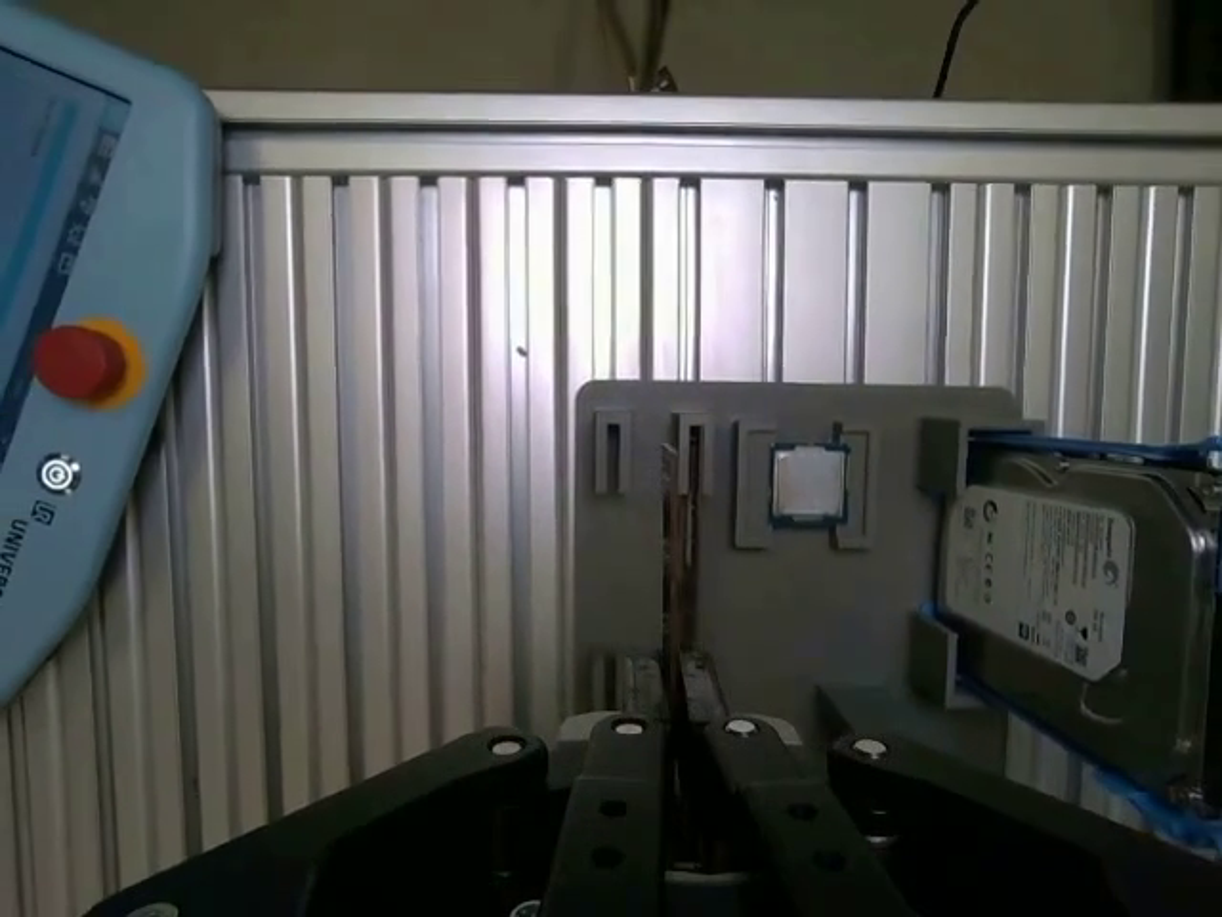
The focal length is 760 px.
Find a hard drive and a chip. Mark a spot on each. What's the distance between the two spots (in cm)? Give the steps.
Hard drive: at (1060, 575), depth ≈ 26.4 cm
Chip: at (806, 484), depth ≈ 33.8 cm
Gap across the image ≈ 7.8 cm
Depth gap = 33.8 - 26.4 = 7.4 cm
Distance = sqrt(gap across the image^2 + depth gap^2) = sqrt(7.8^2 + 7.4^2) = 10.8 cm
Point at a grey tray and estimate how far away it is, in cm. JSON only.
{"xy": [841, 612], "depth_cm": 35.5}
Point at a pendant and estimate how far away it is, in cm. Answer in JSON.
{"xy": [77, 383], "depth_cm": 29.1}
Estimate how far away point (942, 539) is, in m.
0.352
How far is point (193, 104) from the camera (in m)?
0.306
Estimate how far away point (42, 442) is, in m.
0.310
